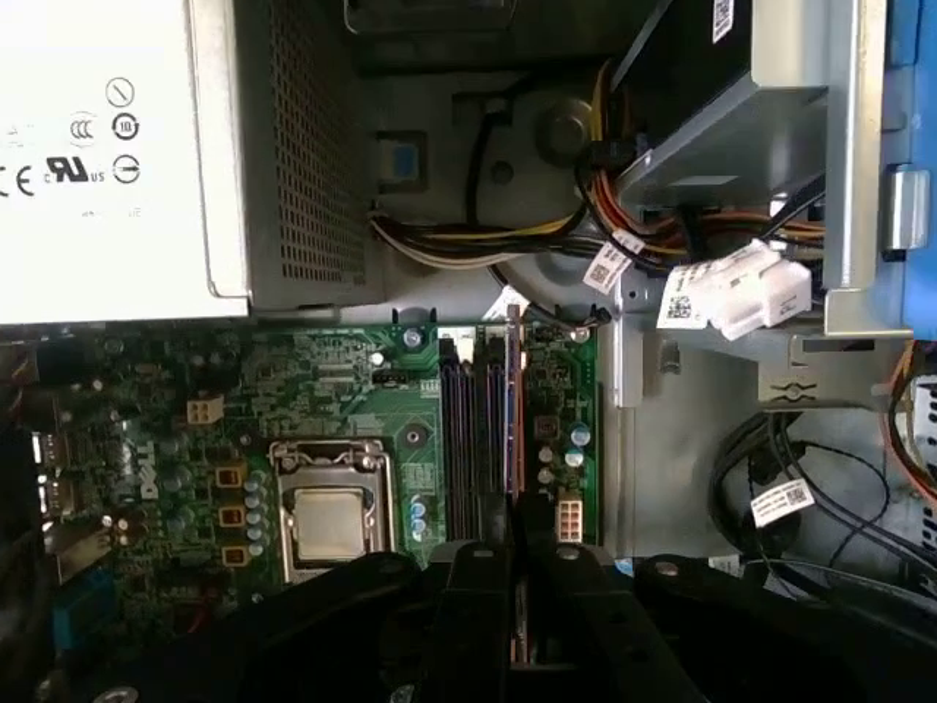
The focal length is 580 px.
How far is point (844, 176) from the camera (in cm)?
9.7
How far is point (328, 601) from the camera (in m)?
0.098
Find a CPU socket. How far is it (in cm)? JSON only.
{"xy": [333, 482], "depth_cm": 25.5}
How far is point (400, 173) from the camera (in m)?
0.251
